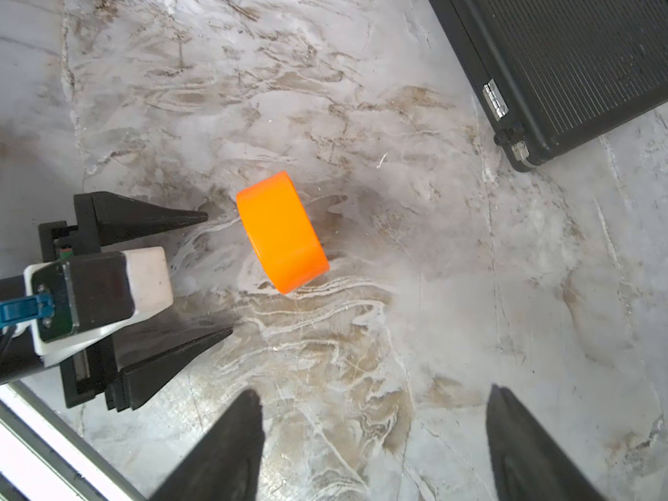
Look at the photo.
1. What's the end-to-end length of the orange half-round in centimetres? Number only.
6.0
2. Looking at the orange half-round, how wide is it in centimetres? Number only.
3.2
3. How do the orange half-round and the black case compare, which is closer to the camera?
orange half-round
